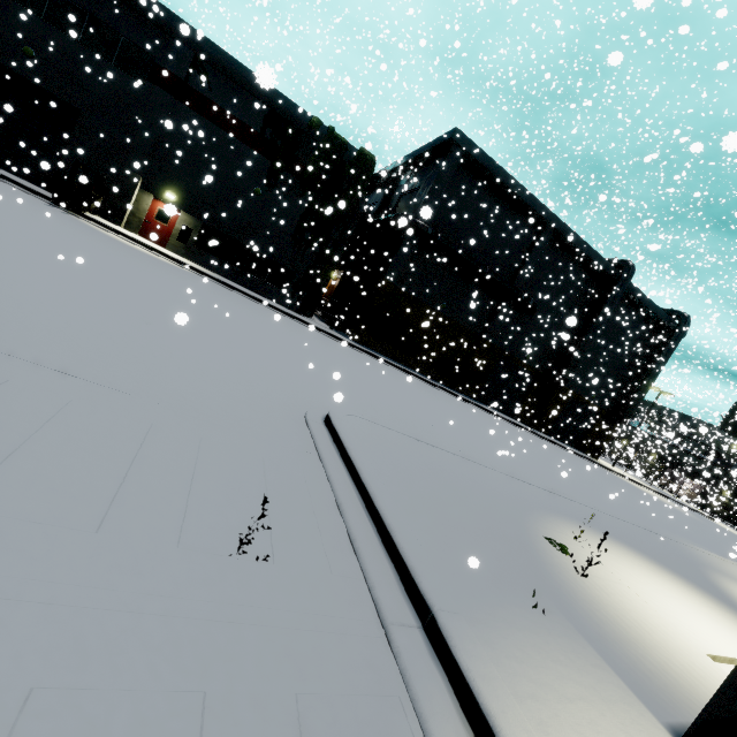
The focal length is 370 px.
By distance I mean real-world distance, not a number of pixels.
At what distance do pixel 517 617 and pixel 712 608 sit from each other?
7624 millimetres

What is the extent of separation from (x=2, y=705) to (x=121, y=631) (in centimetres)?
55

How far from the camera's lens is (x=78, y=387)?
434cm

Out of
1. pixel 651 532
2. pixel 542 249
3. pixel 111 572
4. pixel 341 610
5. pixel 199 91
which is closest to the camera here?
pixel 111 572

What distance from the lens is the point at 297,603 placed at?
301 cm

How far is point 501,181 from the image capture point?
26.4 m

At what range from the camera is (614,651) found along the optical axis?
4.25 meters

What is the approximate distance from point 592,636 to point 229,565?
4.27 metres

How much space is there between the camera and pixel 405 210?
1166 inches

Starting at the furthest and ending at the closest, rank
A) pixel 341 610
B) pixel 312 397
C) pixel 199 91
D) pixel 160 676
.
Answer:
pixel 199 91 > pixel 312 397 > pixel 341 610 > pixel 160 676

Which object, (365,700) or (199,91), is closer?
(365,700)

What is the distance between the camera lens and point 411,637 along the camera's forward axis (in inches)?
125

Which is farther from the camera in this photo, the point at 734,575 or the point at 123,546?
the point at 734,575

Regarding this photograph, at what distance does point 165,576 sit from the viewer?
267 cm

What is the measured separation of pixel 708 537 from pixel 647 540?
20.1m

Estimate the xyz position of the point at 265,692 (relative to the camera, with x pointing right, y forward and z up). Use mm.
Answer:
(-635, 2270, -1996)

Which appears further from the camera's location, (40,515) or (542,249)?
(542,249)

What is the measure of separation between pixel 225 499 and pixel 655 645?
594 cm

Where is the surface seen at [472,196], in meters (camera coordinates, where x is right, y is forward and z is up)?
(7.60, 26.88, 12.56)

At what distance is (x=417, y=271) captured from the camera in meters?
27.2

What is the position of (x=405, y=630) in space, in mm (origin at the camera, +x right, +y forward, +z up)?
(327, 3223, -2291)

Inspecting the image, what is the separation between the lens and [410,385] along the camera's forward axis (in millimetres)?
21234

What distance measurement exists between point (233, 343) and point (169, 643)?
8396 mm
